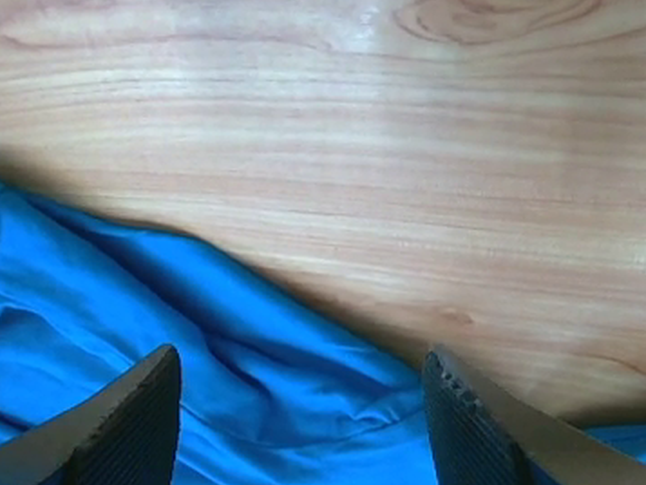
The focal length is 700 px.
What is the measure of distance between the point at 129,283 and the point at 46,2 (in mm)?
93

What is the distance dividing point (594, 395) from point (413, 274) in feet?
0.234

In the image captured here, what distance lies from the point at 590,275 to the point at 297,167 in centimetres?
8.9

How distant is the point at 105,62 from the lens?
0.207 m

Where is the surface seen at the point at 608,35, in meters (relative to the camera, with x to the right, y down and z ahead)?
(0.063, -0.046, 0.157)

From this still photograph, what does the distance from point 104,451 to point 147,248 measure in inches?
6.16

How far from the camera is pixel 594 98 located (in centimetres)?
16.7

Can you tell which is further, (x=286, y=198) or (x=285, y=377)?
(x=285, y=377)

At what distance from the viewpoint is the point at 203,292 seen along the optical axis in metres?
0.243

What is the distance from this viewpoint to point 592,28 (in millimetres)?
157

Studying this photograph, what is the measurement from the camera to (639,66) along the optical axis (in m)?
0.159

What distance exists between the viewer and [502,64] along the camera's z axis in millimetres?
169

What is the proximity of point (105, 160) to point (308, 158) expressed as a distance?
0.073 meters

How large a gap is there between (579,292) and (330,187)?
0.078m

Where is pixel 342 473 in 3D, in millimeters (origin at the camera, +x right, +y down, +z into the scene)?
(7, 79, 238)

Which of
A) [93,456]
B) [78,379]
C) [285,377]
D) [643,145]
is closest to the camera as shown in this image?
[93,456]

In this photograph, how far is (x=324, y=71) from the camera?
18.5 cm

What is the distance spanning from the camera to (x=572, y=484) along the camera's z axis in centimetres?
7.5

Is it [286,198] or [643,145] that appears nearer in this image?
[643,145]

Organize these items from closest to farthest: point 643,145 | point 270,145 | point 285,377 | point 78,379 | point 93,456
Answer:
point 93,456, point 643,145, point 270,145, point 285,377, point 78,379

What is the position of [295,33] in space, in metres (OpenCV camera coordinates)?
(-0.007, -0.054, 0.181)

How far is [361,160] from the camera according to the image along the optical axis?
0.199m

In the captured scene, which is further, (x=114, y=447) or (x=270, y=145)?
(x=270, y=145)
